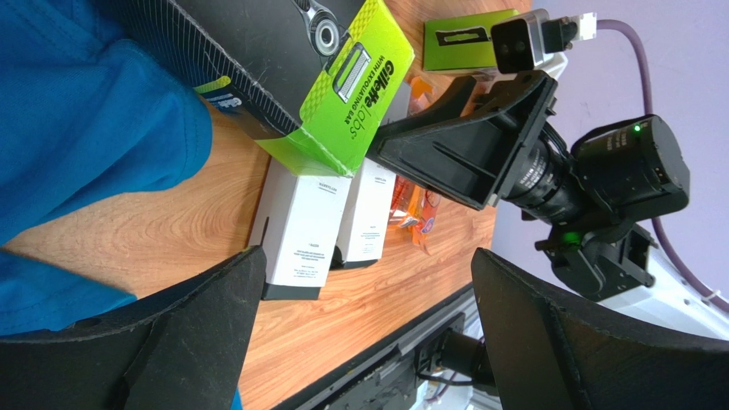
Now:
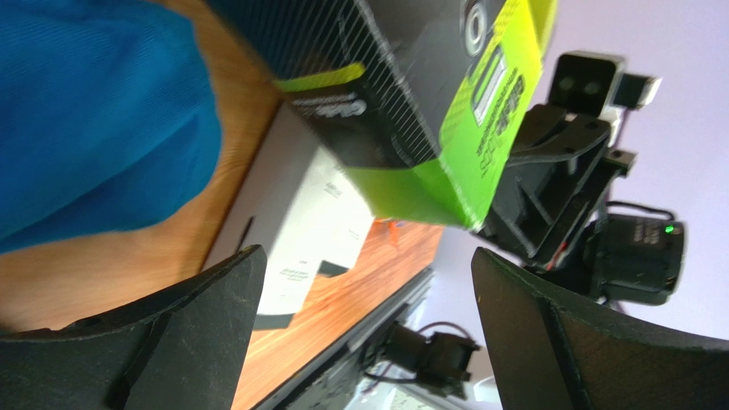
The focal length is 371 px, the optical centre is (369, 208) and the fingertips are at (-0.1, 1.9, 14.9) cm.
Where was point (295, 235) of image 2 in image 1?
[302, 223]
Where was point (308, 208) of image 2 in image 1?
[309, 207]
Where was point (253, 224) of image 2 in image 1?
[269, 221]
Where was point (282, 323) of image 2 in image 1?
[311, 296]
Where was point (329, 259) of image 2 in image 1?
[342, 249]
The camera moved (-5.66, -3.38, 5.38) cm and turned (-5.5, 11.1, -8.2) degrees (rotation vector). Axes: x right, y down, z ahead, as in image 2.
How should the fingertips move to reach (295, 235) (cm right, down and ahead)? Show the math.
Match in image 1: (302, 223)
Lens distortion: small
Corrected for the turn = (302, 223) rotated by (5.5, -11.1, 8.2) degrees = (225, 172)
Disparity in x = 225 − 295 = -70 px
Pixels from centre = 225 − 369 = -144 px
Depth = (focal length × move right − pixels from centre × move ahead) / disparity = (371 × (-5.66) − (-144) × 5.38) / (-70) = (-2099.86 − (-774.72)) / (-70) = -1325.14 / (-70) = 18.9 cm
Right of the camera = (x − centre x) × depth / focal length = (295 − 369) × 18.9 / 371 = -3.8 cm
Down from the camera = (y − centre y) × depth / focal length = (235 − 208) × 18.9 / 371 = 1.4 cm
Offset = (right, down, depth) − fingertips = (-3.8, 1.4, 18.9) − (-0.1, 1.9, 14.9) = (-3.7, -0.5, 4.0) cm
If I closed now, would that point be between the fingertips? no
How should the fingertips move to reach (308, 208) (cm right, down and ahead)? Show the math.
Match in image 1: (309, 207)
Lens distortion: small
Corrected for the turn = (309, 207) rotated by (5.5, -11.1, 8.2) degrees = (235, 156)
Disparity in x = 235 − 308 = -73 px
Pixels from centre = 235 − 369 = -134 px
Depth = (focal length × move right − pixels from centre × move ahead) / disparity = (371 × (-5.66) − (-134) × 5.38) / (-73) = (-2099.86 − (-720.92)) / (-73) = -1378.94 / (-73) = 18.9 cm
Right of the camera = (x − centre x) × depth / focal length = (308 − 369) × 18.9 / 371 = -3.1 cm
Down from the camera = (y − centre y) × depth / focal length = (208 − 208) × 18.9 / 371 = 0.0 cm
Offset = (right, down, depth) − fingertips = (-3.1, 0.0, 18.9) − (-0.1, 1.9, 14.9) = (-3.0, -1.9, 4.0) cm
If I closed now, would that point be between the fingertips? no
